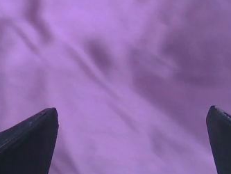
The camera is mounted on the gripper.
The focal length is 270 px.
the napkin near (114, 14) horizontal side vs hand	Left.
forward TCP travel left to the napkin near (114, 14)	0.09 meters.
